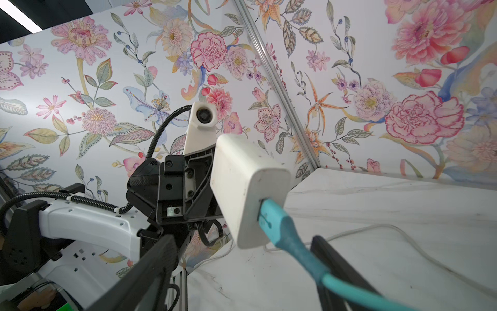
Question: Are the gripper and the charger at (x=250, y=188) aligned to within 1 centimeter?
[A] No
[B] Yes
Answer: [A] No

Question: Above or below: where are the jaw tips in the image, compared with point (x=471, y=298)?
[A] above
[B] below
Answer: [A] above

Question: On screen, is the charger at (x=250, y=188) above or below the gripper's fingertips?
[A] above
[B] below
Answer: [A] above

